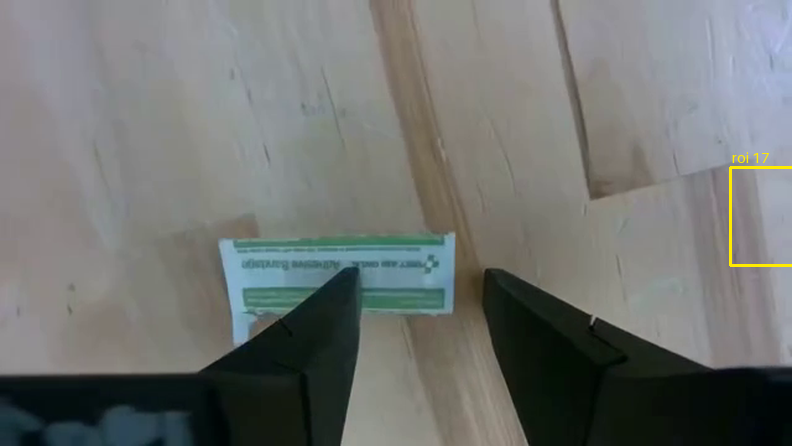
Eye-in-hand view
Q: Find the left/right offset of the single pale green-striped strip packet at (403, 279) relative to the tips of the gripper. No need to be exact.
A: 8 mm to the left
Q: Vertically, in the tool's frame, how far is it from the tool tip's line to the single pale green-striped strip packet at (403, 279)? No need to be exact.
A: 9 mm up
